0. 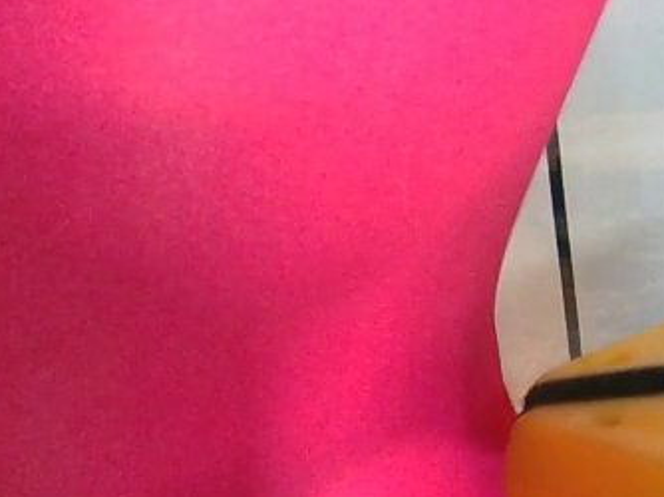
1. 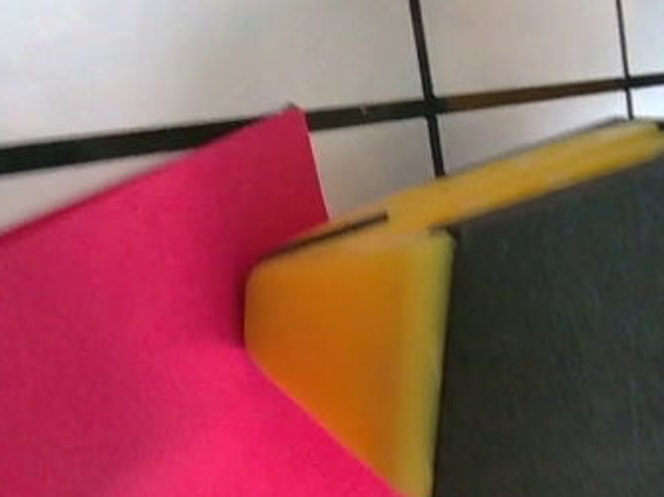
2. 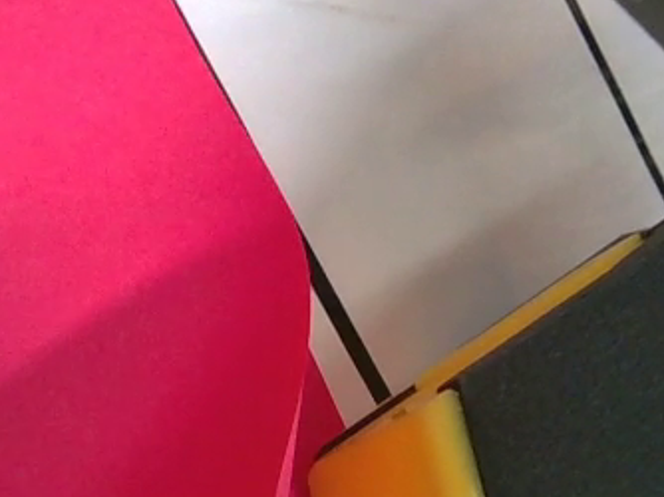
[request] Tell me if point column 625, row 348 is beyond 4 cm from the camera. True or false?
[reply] true
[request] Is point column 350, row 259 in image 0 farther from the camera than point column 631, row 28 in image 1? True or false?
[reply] false
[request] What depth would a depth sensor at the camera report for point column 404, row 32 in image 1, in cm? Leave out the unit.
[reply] 16.1
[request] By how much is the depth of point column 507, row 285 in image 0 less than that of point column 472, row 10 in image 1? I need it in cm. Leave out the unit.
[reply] 4.2
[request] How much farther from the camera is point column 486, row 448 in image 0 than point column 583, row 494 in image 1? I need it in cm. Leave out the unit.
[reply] 3.6
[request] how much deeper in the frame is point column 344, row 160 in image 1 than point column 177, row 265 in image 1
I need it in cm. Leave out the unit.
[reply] 3.1
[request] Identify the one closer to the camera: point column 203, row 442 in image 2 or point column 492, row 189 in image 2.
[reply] point column 203, row 442 in image 2
